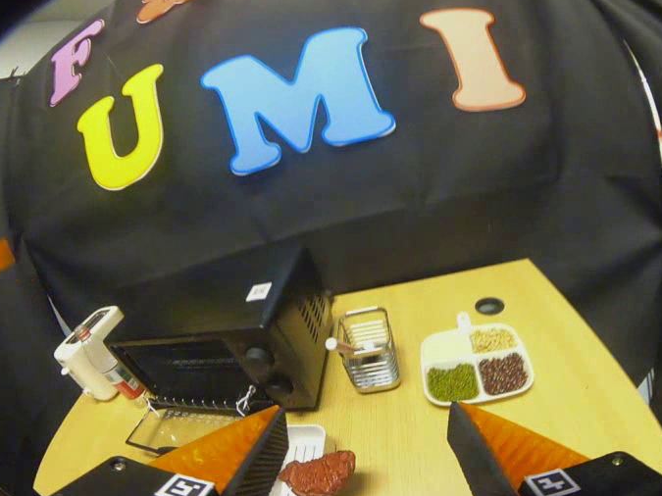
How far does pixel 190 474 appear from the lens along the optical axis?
0.236 feet

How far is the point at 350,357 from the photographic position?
0.384 metres

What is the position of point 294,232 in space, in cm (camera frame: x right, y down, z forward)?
(-7.6, -3.6, 64.8)

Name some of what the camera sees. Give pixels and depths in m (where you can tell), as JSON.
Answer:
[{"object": "light wooden table", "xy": [566, 410], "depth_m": 0.247}, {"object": "wire metal basket", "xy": [369, 362]}, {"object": "black electric oven", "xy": [223, 335], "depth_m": 0.349}]

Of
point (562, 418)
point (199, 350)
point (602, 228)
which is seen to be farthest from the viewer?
point (602, 228)

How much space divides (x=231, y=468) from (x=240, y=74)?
69.4 cm

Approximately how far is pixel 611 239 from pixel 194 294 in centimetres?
82.3

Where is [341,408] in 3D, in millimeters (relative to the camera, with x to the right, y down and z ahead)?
(11, 254, 387)

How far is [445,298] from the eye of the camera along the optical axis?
22.08 inches

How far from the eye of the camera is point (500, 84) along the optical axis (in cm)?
48.0

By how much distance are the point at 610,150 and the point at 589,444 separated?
1.996ft

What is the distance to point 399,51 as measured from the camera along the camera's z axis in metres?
0.490

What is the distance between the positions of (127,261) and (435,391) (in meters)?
0.778

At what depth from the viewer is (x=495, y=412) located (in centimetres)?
29.3

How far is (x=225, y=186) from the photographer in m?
0.631

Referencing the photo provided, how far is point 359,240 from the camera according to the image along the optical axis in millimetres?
636

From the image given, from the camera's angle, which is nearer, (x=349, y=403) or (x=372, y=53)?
(x=349, y=403)

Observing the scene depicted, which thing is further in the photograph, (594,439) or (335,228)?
(335,228)
